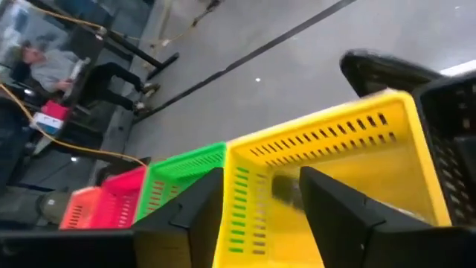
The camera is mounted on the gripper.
lateral move to align with the yellow bin at (349,171):
Right: 0.076 meters.
TCP approach distance the yellow bin at (349,171):
0.076 meters.
